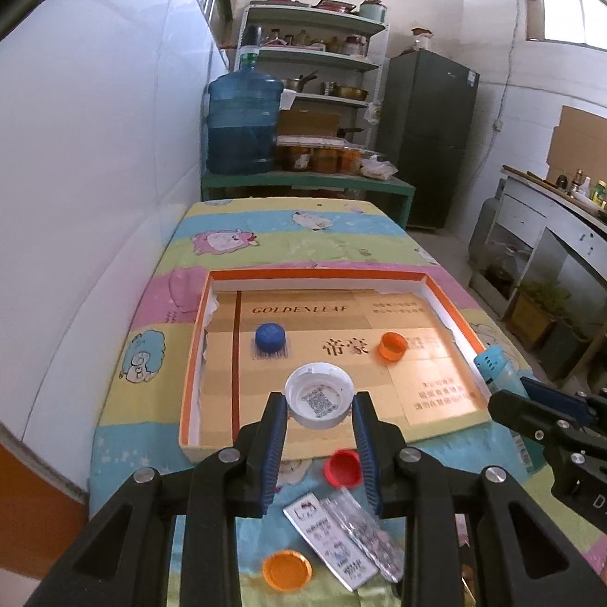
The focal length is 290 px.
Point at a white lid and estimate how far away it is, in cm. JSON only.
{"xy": [320, 391], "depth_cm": 13.0}
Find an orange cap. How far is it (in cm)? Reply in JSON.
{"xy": [392, 346], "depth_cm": 29.7}
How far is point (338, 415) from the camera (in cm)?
12.2
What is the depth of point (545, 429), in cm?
9.6
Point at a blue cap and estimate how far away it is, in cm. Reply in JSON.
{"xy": [271, 335], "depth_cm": 27.2}
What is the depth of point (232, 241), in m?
0.47
